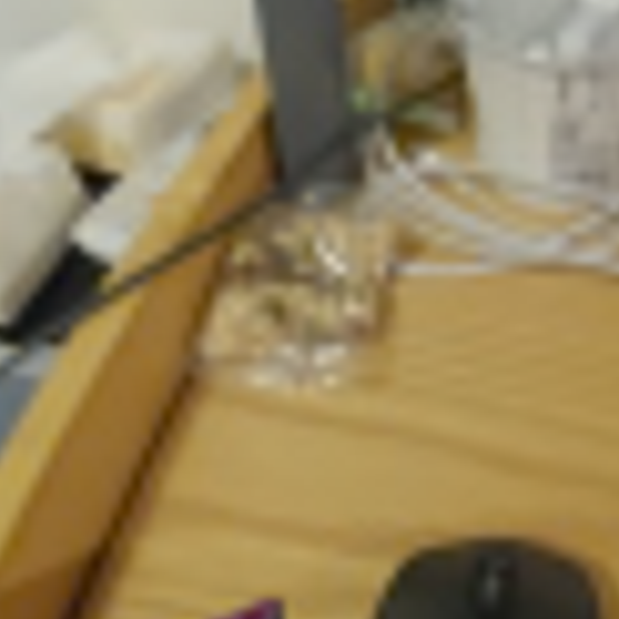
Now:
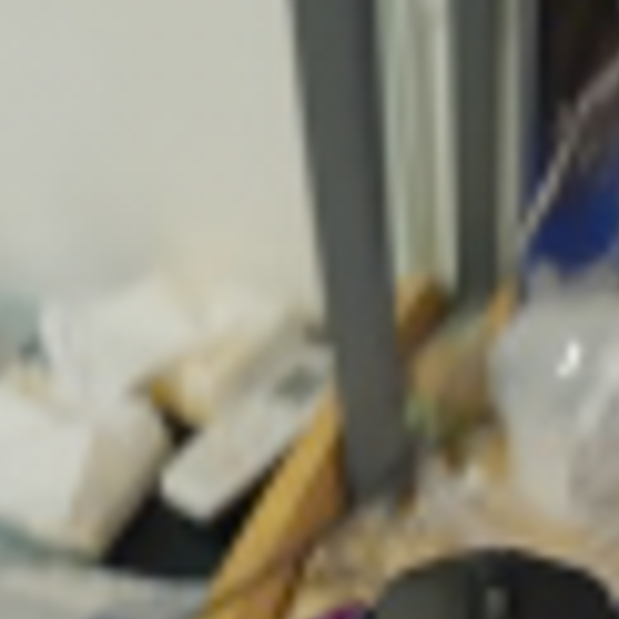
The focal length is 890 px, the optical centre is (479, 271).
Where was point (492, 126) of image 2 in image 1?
out of view
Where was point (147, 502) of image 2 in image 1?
[57, 267]
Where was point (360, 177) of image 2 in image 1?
out of view
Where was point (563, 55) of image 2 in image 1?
out of view
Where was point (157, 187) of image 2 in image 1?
out of view
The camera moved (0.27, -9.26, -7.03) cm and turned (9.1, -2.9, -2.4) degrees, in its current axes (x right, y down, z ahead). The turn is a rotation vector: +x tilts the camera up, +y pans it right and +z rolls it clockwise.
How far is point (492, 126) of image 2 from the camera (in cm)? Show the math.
Same point in image 1: out of view, so can't triangulate
Depth ≈ 50.7 cm
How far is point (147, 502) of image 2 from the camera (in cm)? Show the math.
Same point in image 1: (57, 267)
Lens distortion: too large to triangulate
Depth ≈ 56.3 cm
